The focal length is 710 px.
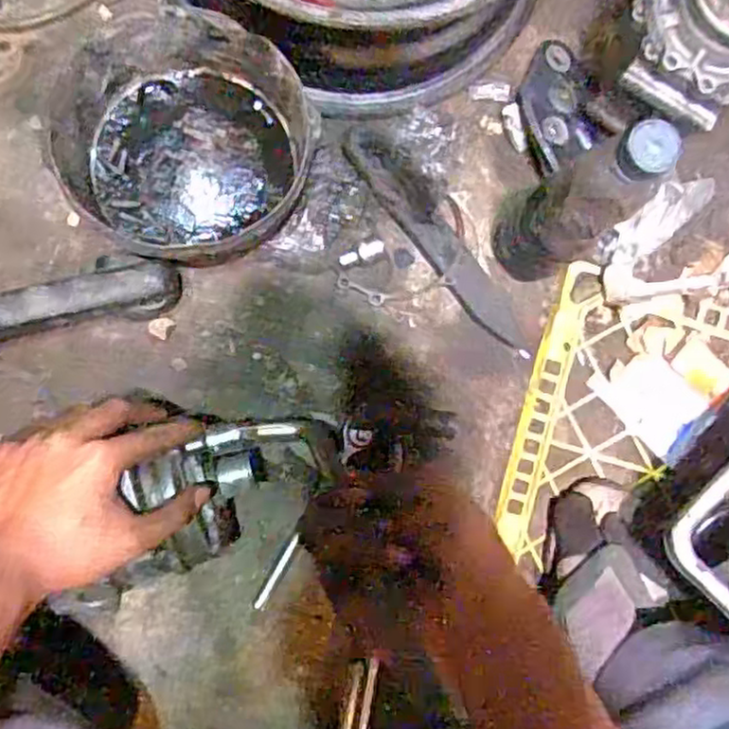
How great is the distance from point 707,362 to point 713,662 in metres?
0.266

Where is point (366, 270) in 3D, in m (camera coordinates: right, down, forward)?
(0.002, -0.079, 0.595)

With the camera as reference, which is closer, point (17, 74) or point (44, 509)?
point (44, 509)

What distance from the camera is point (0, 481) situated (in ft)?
1.389

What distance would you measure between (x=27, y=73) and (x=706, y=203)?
595 millimetres

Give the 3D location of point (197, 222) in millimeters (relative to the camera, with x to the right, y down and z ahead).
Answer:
(-140, -119, 595)

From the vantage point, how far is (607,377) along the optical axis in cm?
62.1

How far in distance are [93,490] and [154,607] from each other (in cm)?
21.1

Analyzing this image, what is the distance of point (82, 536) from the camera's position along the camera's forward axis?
0.406 metres

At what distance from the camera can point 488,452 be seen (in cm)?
61.4

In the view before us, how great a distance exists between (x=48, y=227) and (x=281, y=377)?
9.09 inches

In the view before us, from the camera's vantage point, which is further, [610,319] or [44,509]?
[610,319]

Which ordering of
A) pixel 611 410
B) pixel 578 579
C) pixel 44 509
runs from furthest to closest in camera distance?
pixel 611 410, pixel 578 579, pixel 44 509

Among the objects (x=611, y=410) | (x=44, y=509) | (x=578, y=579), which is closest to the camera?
(x=44, y=509)

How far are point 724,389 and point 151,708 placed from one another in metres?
0.557

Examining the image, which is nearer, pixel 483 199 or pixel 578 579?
pixel 578 579

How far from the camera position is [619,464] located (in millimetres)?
620

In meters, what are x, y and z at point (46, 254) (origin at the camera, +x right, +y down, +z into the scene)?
(-0.267, -0.093, 0.596)

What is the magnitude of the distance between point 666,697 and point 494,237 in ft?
1.233

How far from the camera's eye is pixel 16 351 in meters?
0.580

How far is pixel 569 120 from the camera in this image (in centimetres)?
61.0

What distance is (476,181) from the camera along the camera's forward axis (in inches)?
24.45

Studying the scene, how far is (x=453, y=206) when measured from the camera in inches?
24.53
